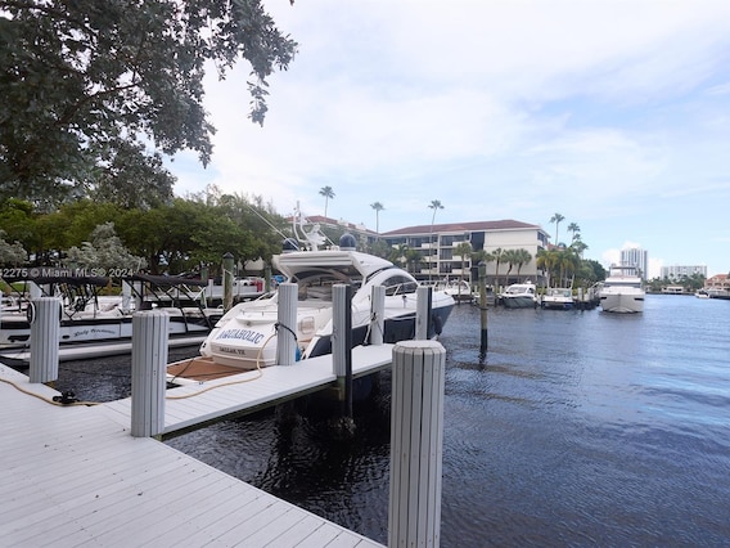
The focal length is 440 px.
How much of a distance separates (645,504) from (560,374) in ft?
25.0

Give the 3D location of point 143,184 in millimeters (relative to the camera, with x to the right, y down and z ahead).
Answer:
(-2145, -865, 4335)

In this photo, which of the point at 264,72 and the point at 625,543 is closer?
the point at 264,72

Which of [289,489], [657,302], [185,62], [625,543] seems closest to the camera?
[185,62]

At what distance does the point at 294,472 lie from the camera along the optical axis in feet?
19.7

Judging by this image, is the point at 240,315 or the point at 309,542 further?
the point at 240,315

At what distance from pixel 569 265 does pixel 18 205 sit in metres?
66.0

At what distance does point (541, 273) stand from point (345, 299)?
71704mm

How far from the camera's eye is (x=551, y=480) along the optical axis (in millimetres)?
5737

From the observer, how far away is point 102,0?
276cm

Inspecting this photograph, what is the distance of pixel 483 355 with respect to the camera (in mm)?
15635

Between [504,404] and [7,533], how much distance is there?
27.6 ft

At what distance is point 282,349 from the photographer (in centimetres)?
739

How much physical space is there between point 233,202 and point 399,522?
40736 millimetres

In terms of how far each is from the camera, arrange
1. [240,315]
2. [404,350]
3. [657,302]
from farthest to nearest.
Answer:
[657,302] > [240,315] > [404,350]

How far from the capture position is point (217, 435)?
7306mm

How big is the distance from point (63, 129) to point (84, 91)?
30cm

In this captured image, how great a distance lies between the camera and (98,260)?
91.2 feet

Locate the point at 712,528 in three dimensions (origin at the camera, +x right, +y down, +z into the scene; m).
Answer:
(3.84, 2.80, 4.70)

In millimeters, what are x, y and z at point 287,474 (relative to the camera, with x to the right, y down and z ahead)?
(-1046, 2707, 5974)

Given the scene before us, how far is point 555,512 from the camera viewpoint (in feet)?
16.3

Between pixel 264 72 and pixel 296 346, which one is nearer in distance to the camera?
pixel 264 72

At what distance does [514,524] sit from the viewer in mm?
4763
